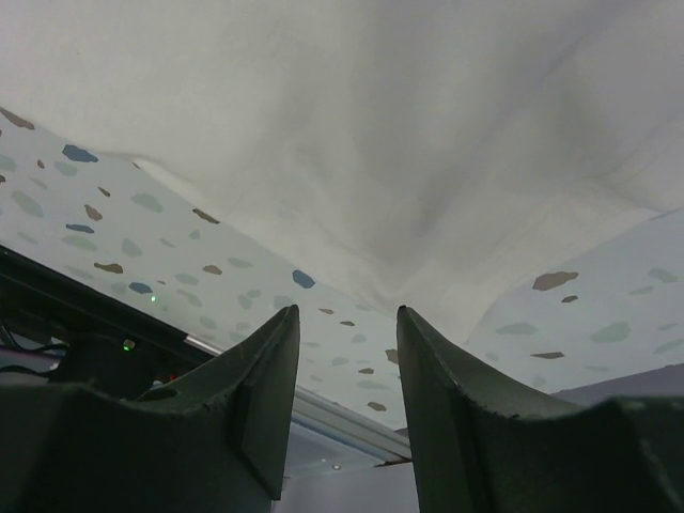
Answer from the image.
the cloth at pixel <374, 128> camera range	15.3 cm.
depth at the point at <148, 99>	15.9 cm.
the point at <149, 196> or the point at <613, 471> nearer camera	The point at <613, 471>.
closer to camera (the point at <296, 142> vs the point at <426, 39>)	The point at <426, 39>.
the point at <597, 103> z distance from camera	13.3 cm.
